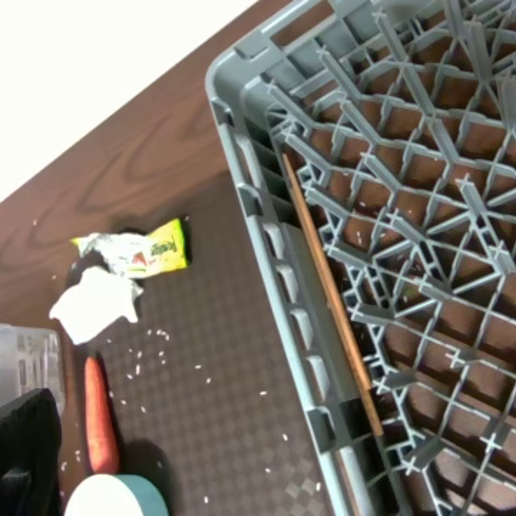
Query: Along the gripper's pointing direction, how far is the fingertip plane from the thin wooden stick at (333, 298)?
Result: 288 mm more.
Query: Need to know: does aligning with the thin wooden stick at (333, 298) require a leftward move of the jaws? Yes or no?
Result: No
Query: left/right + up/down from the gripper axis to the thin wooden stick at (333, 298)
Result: Go 25 mm right and 135 mm down.
